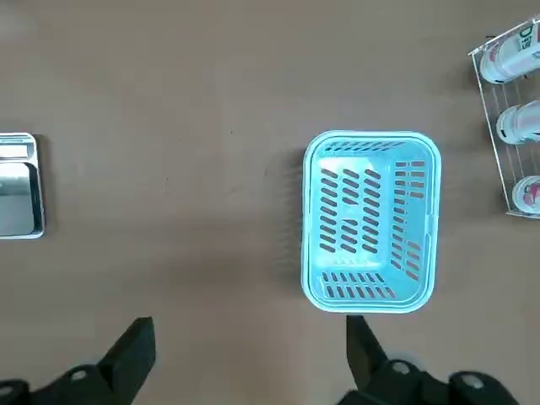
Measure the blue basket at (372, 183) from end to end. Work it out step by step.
True size ≈ 27.1 cm
Endpoints: (370, 312), (372, 132)
Size in the image = sqrt((372 - 370)^2 + (312 - 132)^2) = 180 px
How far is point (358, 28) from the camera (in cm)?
60.0
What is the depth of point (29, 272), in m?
0.667
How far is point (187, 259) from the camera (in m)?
0.655
